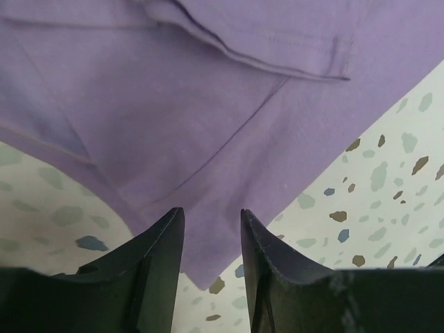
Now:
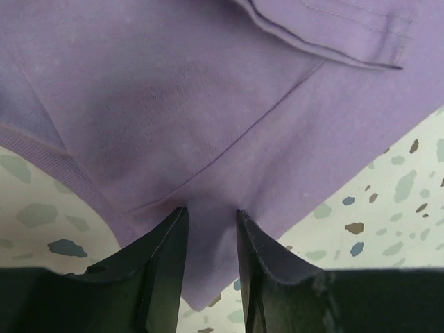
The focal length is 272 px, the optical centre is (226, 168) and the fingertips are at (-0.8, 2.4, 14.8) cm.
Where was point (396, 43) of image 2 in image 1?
[342, 60]
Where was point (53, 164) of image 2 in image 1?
[80, 172]
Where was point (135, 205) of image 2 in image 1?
[145, 203]
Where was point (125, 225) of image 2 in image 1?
[139, 221]
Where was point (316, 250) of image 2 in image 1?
[306, 238]
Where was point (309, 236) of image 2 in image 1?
[298, 225]
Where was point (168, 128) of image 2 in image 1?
[169, 138]
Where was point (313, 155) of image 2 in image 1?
[288, 152]
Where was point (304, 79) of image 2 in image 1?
[274, 92]
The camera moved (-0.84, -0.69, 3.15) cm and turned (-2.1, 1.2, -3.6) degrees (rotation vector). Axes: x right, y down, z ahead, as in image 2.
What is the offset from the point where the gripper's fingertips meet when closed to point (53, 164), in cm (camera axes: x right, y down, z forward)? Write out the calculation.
Same point in image 1: (80, 172)
Lens distortion: small
With the camera's turn undone = (80, 172) rotated by (2.1, -1.2, 3.6) degrees = (73, 153)
Parallax in x = 73 - 53 = 20 px
Pixels from centre = 73 - 226 = -153 px
Depth = (focal length * move right - pixels from centre * move ahead) / parallax = (272 * (-0.84) - (-153) * 3.15) / 20 = (-228.48 - (-481.95)) / 20 = 253.47 / 20 = 12.7 cm
Right of the camera = (x - centre x) * depth / focal length = (53 - 226) * 12.7 / 272 = -8.1 cm
Down from the camera = (y - centre y) * depth / focal length = (164 - 168) * 12.7 / 272 = -0.2 cm
From the fingertips = (right, down, depth) - fingertips = (-8.1, -0.2, 12.7) - (-0.8, 2.4, 14.8) = (-7.3, -2.6, -2.1) cm
Between the fingers? no
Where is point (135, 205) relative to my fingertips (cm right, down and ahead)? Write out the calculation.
Same point in image 1: (145, 203)
Lens distortion: small
With the camera's turn undone = (145, 203) rotated by (2.1, -1.2, 3.6) degrees = (137, 188)
Parallax in y = 188 - 205 = -17 px
Pixels from centre = 188 - 168 = 20 px
Depth = (focal length * move down - pixels from centre * move ahead) / parallax = (272 * (-0.69) - 20 * 3.15) / (-17) = (-187.68 - 63) / (-17) = -250.68 / (-17) = 14.7 cm
Right of the camera = (x - centre x) * depth / focal length = (135 - 226) * 14.7 / 272 = -4.9 cm
Down from the camera = (y - centre y) * depth / focal length = (205 - 168) * 14.7 / 272 = 2.0 cm
From the fingertips = (right, down, depth) - fingertips = (-4.9, 2.0, 14.7) - (-0.8, 2.4, 14.8) = (-4.1, -0.4, -0.1) cm
Between the fingers? maybe
